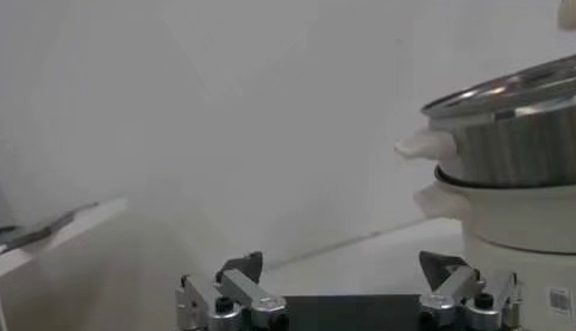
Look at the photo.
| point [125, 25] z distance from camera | 28 inches |
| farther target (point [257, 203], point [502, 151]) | point [257, 203] |
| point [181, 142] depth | 29 inches |
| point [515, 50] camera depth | 25 inches |
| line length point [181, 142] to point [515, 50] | 24 inches |
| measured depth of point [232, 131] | 28 inches |
